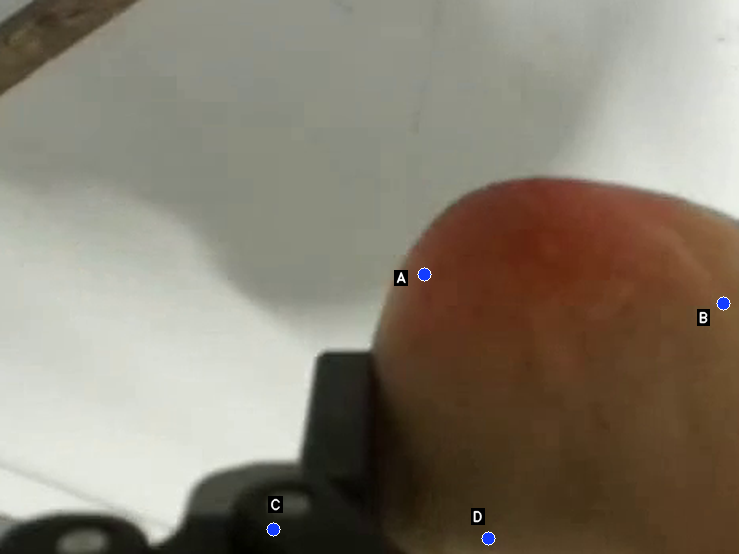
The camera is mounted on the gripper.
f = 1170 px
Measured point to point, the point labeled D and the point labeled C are 1.3 in apart.
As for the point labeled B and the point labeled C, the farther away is the point labeled B.
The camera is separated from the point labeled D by 5.3 in.
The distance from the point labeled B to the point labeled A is 1.5 in.
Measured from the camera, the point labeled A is 6.0 in away.
